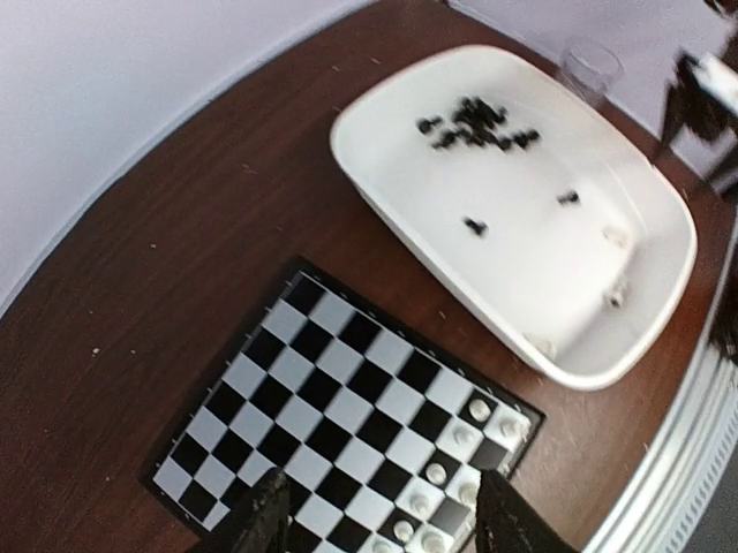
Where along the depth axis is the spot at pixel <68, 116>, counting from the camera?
335 mm
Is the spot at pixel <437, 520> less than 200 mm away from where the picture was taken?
no
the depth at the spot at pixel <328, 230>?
401 mm
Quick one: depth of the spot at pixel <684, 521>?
289 mm
